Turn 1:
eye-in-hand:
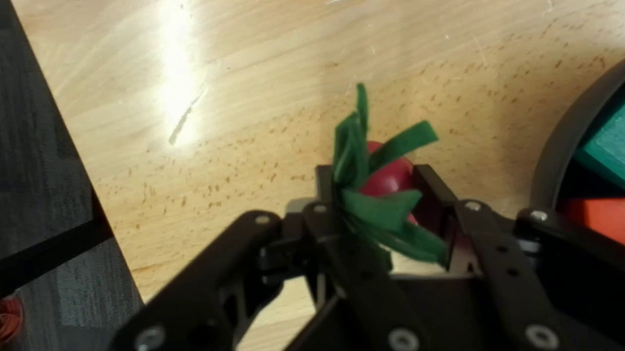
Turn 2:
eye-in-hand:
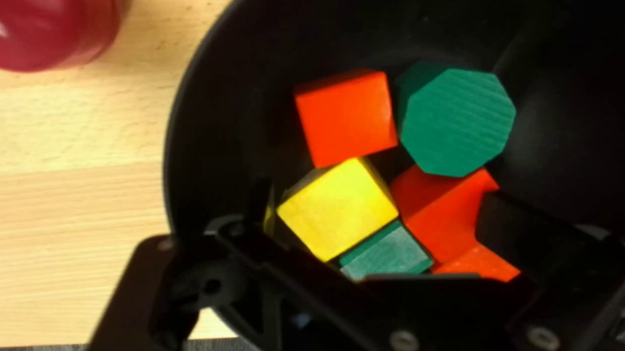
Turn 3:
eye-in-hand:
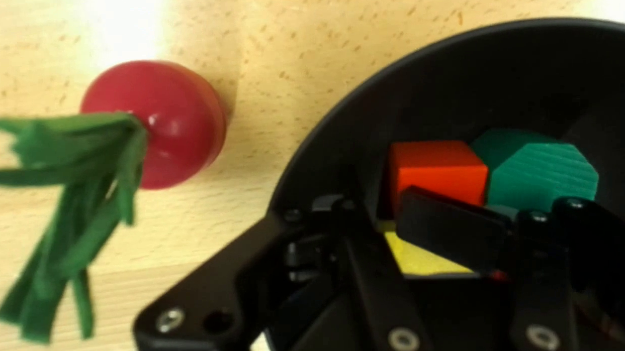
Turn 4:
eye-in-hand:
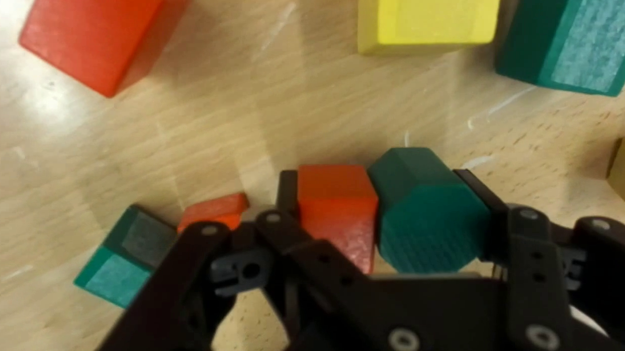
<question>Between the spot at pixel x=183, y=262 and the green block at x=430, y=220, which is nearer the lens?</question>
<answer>the spot at pixel x=183, y=262</answer>
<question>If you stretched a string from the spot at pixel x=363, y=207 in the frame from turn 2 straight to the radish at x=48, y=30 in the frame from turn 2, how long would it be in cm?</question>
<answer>roughly 12.5cm</answer>
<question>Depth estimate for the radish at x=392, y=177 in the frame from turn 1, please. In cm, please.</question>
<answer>roughly 16.8cm</answer>
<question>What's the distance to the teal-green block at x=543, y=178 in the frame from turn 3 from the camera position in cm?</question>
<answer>roughly 13.3cm</answer>
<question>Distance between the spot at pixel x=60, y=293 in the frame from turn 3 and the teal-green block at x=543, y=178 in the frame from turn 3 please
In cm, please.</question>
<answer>roughly 14.9cm</answer>
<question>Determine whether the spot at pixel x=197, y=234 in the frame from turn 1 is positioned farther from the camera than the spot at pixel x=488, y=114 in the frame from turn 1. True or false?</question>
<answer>true</answer>
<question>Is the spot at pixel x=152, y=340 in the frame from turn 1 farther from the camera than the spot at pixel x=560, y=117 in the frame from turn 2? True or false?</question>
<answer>false</answer>
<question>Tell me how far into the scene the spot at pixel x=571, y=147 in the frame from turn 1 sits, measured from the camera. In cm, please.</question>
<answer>roughly 14.7cm</answer>
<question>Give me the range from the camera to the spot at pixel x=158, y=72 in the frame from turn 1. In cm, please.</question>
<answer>roughly 22.5cm</answer>
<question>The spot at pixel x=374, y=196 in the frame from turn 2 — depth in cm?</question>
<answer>roughly 15.2cm</answer>
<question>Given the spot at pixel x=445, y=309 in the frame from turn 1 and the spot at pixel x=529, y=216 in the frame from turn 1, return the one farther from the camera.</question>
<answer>the spot at pixel x=529, y=216 in the frame from turn 1</answer>
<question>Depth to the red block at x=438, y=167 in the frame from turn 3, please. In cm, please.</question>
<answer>roughly 13.5cm</answer>
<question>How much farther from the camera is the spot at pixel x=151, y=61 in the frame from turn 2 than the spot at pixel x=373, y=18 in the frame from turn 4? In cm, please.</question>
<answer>4.7cm</answer>
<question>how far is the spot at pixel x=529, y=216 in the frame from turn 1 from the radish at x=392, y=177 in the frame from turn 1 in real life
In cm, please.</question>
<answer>roughly 6.1cm</answer>
